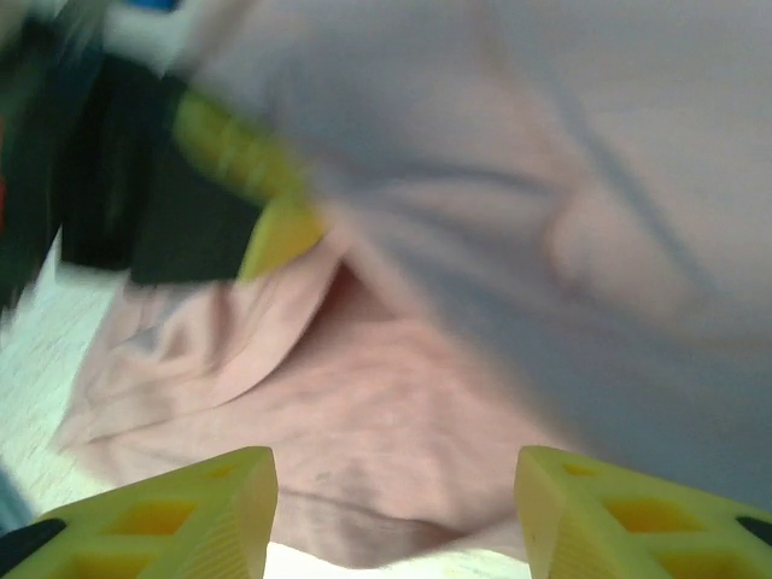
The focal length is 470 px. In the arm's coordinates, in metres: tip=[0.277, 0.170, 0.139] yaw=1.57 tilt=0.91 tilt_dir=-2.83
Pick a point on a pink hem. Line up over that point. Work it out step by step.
Pink hem: at (362, 557)
Where the gripper would land: (506, 478)
Gap right in the picture ~ -0.069 m
Gap up in the picture ~ -0.032 m
Picture right, in the arm's axes = (cos(yaw), sin(yaw)) = (cos(1.57), sin(1.57)) = (0.001, 1.000)
Picture up, in the arm's axes = (-sin(yaw), cos(yaw)) = (-1.000, 0.001)
Move = gap right * picture right + gap up * picture up = -0.069 * (0.001, 1.000) + (-0.032) * (-1.000, 0.001) = (0.032, -0.069) m
New position = tip + move = (0.277, 0.170) + (0.032, -0.069) = (0.309, 0.101) m
Distance to move = sqrt(0.032**2 + (-0.069)**2) = 0.076 m
Already lined up (within 0.02 m)? 0.076 >= 0.02, so no
